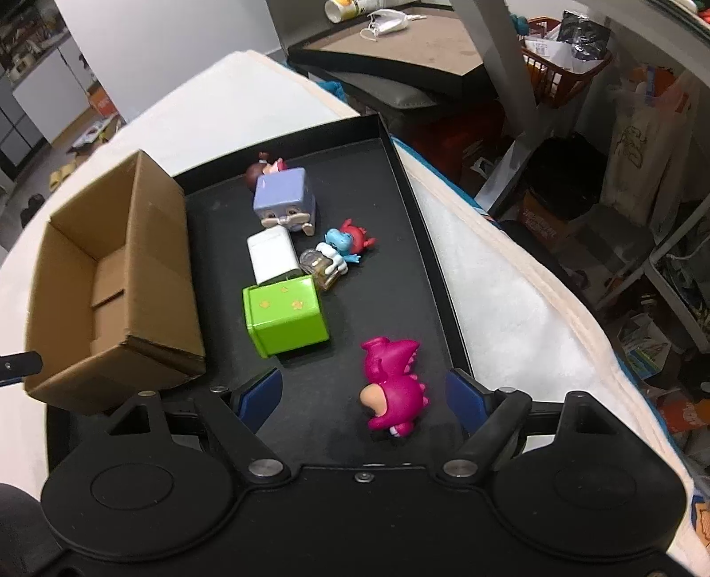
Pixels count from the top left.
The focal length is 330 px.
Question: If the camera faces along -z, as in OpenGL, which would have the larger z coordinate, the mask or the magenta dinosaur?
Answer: the magenta dinosaur

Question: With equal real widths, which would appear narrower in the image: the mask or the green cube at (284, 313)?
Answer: the mask

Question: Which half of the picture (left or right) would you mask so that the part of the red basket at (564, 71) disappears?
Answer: right

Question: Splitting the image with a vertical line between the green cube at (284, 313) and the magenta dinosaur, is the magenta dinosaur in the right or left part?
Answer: right

